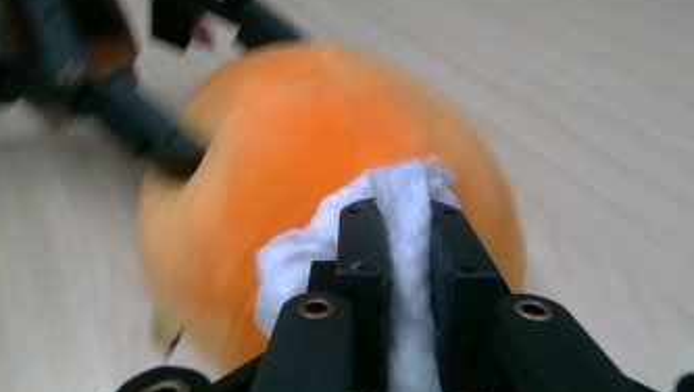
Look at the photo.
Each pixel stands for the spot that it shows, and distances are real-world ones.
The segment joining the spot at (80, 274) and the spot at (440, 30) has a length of 303 millimetres.
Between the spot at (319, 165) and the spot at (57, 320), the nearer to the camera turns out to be the spot at (319, 165).
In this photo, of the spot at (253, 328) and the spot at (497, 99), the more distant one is the spot at (497, 99).
